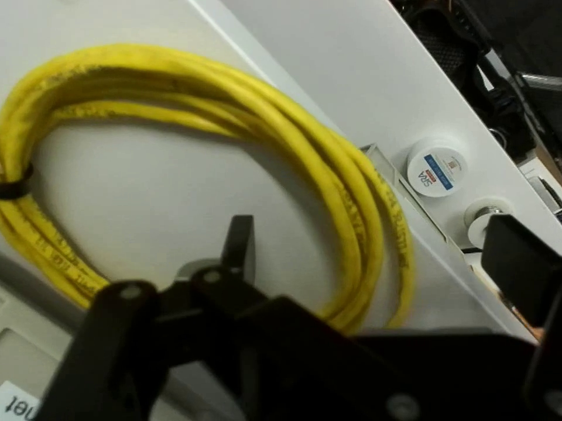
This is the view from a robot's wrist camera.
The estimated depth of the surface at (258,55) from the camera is 0.142 m.
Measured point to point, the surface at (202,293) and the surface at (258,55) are 0.080 m apart.
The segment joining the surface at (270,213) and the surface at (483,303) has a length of 0.095 m.
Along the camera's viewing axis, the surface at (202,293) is 0.109 m out.
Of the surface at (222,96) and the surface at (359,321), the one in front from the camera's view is the surface at (222,96).
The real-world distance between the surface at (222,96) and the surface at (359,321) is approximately 0.099 m.
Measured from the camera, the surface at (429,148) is 0.435 m away.
